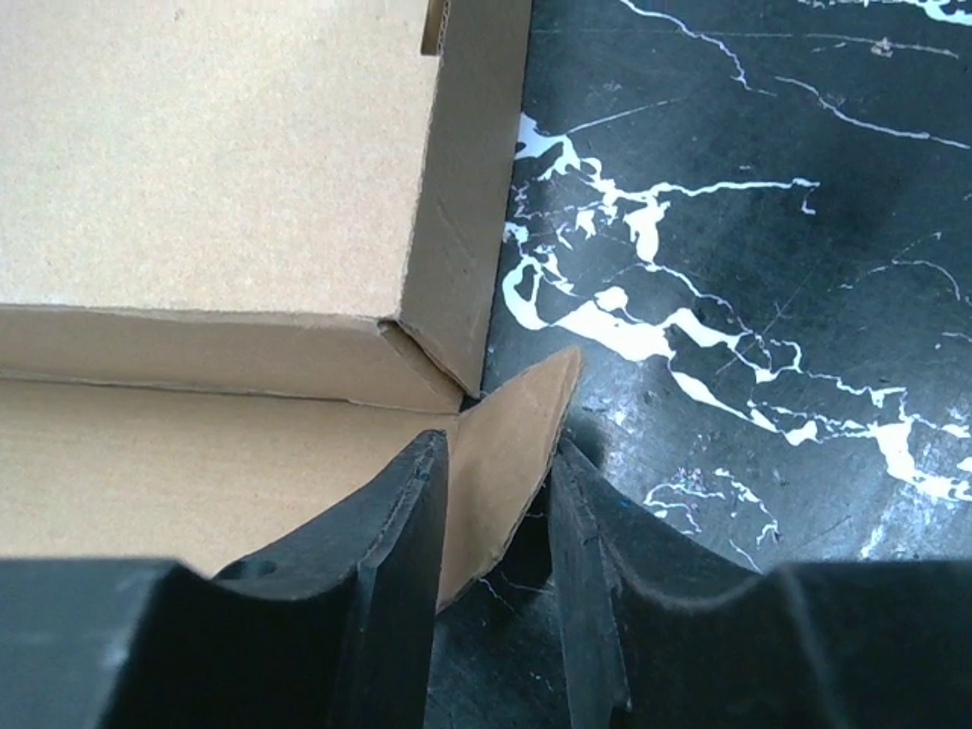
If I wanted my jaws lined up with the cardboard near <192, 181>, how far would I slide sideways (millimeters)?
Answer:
65 mm to the left
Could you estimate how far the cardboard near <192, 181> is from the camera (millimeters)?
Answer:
140 mm
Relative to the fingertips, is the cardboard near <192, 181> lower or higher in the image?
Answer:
higher
